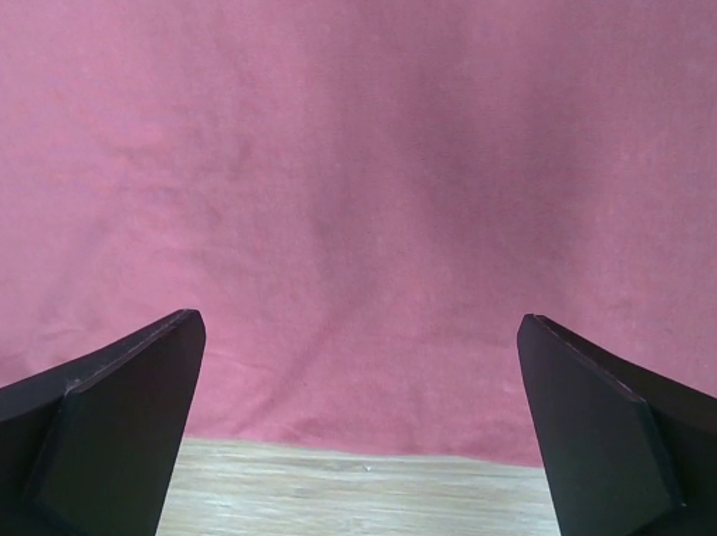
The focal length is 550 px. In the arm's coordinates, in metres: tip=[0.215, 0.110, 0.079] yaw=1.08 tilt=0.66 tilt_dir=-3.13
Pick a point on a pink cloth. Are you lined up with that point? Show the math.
Pink cloth: at (366, 142)
Going straight down, the gripper lands at: (422, 255)
Offset right in the image ≈ -0.023 m
Offset up in the image ≈ 0.042 m
Image right, in the arm's axes = (cos(yaw), sin(yaw)) = (cos(1.08), sin(1.08)) = (0.471, 0.882)
Image up, in the arm's axes = (-sin(yaw), cos(yaw)) = (-0.882, 0.471)
Move = offset right × image right + offset up × image up = -0.023 × (0.471, 0.882) + 0.042 × (-0.882, 0.471) = (-0.048, -0.001) m
New position = tip + move = (0.215, 0.110) + (-0.048, -0.001) = (0.167, 0.109) m
Distance to move = √((-0.048)² + (-0.001)²) = 0.048 m
Lined up (within 0.02 m)? 0.048 ≥ 0.02, so no
